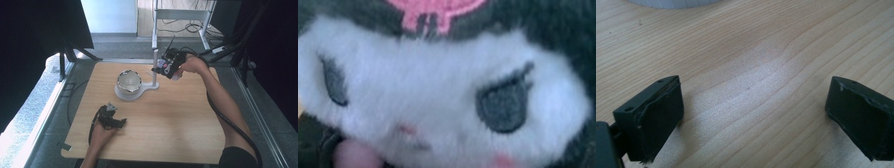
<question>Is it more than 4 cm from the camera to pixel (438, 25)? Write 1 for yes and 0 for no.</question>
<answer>1</answer>
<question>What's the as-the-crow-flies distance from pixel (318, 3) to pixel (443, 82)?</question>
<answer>2.7 cm.</answer>
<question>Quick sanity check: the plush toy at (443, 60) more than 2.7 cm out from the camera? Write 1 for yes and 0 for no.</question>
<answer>1</answer>
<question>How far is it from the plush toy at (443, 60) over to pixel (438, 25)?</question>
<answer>0.6 cm.</answer>
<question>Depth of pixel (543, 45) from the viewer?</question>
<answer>6.3 cm.</answer>
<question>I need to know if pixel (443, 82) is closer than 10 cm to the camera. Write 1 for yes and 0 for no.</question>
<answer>1</answer>
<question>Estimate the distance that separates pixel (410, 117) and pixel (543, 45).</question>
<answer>2.7 cm.</answer>
